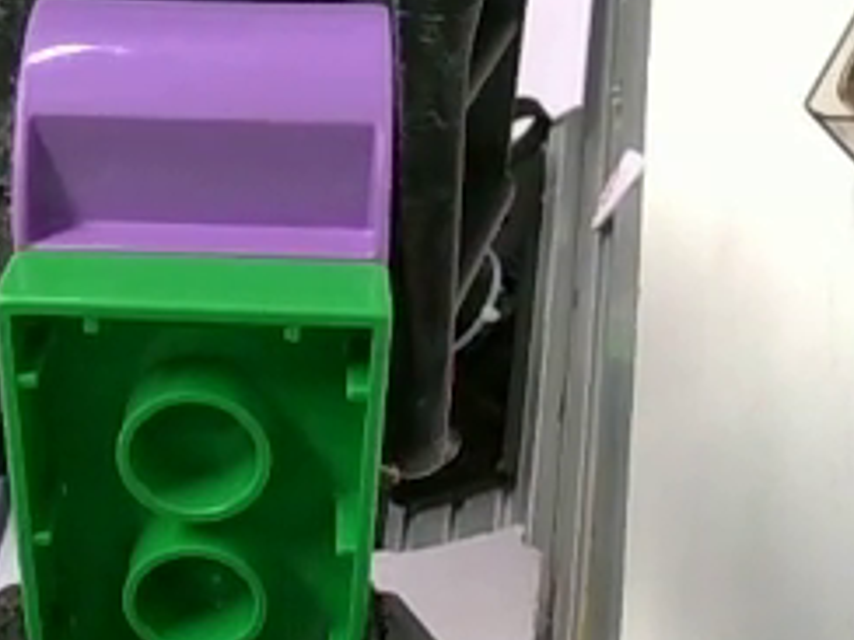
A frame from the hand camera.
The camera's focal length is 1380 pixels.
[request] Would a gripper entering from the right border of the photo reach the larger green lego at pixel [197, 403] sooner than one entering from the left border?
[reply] no
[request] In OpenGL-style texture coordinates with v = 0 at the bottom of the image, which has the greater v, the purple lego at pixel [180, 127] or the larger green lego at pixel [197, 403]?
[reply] the purple lego
